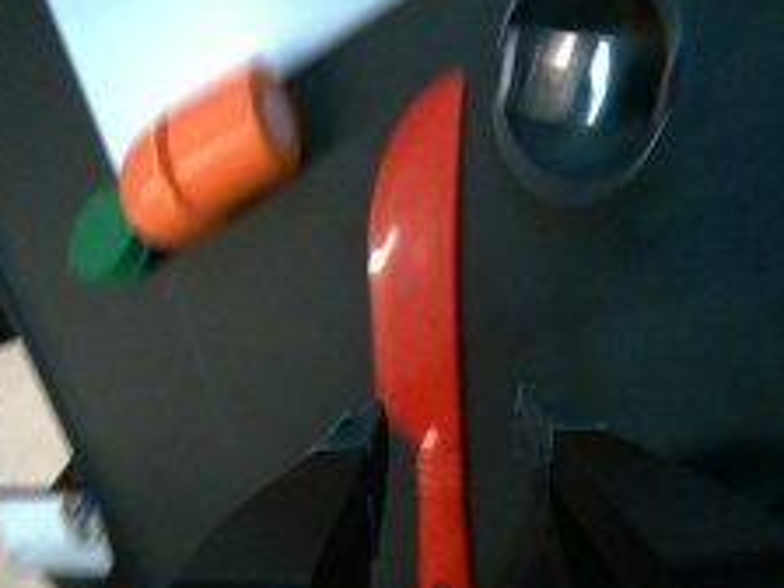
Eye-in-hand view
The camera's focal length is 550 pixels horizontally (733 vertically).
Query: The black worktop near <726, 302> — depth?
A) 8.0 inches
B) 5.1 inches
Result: A
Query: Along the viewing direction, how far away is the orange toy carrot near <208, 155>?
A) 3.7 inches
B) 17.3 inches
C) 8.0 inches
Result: C
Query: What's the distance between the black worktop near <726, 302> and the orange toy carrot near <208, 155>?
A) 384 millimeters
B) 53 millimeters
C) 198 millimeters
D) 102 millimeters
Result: C
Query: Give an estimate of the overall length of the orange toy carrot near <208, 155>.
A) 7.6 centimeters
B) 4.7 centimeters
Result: A
